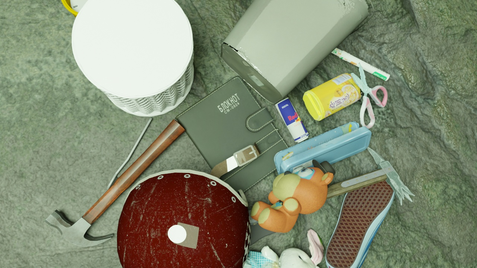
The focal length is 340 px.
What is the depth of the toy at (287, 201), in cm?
62.9
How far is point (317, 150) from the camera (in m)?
0.681
